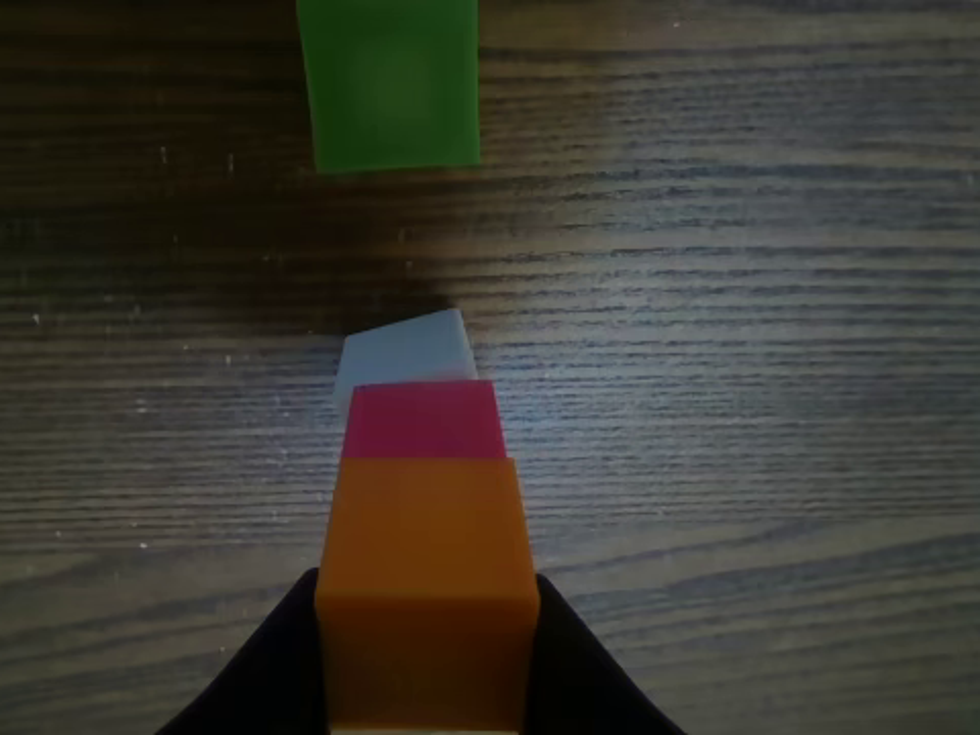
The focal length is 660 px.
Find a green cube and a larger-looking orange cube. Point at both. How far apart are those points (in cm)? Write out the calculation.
Green cube: at (386, 47), depth: about 9.5 cm
Larger-looking orange cube: at (427, 595), depth: about 7.6 cm
Gap in the image plane: about 7.2 cm
Depth gap = 9.5 - 7.6 = 1.9 cm
Straight-line distance = sqrt(gap in the image plane^2 + depth gap^2) = sqrt(7.2^2 + 1.9^2) = 7.4 cm
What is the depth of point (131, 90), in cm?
12.2
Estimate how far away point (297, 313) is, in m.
0.14
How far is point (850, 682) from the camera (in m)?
0.20
